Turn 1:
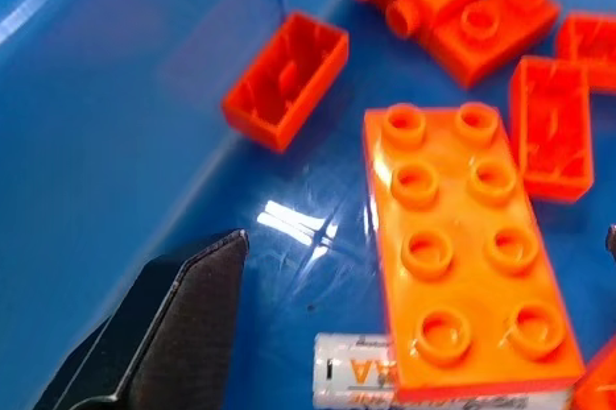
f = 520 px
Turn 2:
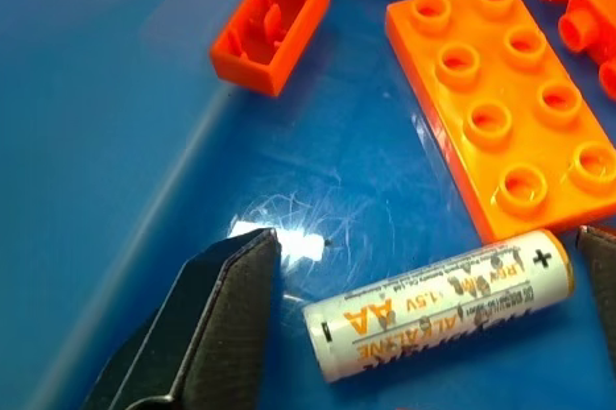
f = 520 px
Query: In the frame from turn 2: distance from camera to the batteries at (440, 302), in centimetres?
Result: 9.2cm
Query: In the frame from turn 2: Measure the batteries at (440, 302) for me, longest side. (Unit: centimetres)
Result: 4.8cm
